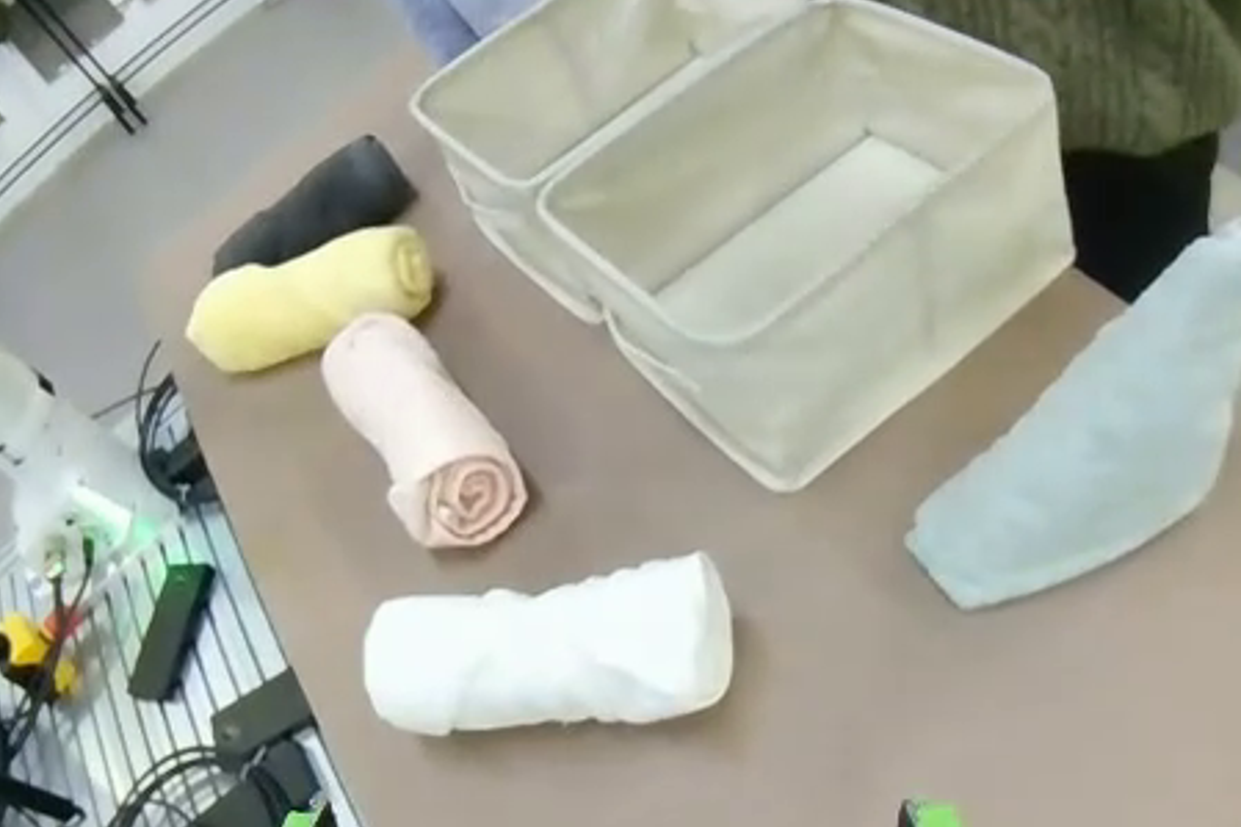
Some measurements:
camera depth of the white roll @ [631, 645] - 51.6 cm
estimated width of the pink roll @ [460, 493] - 7.1 cm
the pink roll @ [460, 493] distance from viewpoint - 65.4 cm
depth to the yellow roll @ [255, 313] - 82.5 cm
